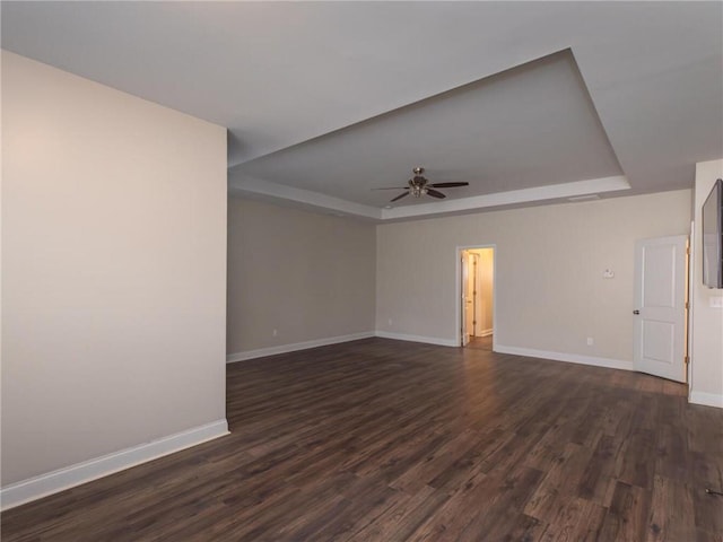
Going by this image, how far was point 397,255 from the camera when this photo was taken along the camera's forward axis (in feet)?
28.1

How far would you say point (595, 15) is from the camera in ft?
5.87

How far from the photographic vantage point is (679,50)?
204cm

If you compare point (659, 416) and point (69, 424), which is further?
point (659, 416)

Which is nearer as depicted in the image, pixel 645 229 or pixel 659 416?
pixel 659 416

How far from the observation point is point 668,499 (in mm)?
2344

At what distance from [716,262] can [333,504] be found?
3330 mm

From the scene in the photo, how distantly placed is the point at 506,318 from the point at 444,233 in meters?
2.14

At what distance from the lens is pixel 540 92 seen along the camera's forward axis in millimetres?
2930

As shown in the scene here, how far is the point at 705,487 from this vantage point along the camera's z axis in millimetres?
2492

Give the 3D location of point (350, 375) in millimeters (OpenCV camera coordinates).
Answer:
(-155, 1507, 5293)

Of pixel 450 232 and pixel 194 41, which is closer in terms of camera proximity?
pixel 194 41

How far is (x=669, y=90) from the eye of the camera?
2.49 meters

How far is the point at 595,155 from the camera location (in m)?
4.38

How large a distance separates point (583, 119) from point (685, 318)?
11.3 ft

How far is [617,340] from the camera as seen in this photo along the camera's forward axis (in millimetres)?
5758

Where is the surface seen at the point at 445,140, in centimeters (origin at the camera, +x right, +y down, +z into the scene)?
(91, -141, 396)

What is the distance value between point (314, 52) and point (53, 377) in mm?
2675

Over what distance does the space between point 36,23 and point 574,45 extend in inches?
116

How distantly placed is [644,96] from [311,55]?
2313mm

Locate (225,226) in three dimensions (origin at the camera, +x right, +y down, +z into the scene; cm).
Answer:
(-125, -41, 336)

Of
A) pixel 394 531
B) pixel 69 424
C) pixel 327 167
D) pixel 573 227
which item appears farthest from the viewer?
pixel 573 227

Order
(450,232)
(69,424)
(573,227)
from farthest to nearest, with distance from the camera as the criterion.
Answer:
(450,232)
(573,227)
(69,424)
